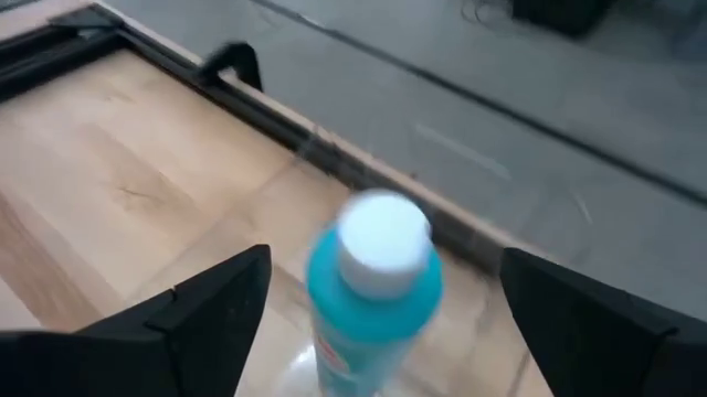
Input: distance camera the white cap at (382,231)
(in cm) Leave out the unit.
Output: 10.6
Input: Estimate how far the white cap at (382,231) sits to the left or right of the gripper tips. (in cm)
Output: 0.2 to the left
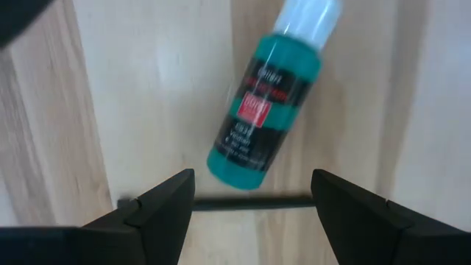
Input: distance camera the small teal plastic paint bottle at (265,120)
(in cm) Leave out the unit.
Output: 11.2
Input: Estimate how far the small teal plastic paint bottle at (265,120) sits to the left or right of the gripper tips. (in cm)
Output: 0.3 to the right
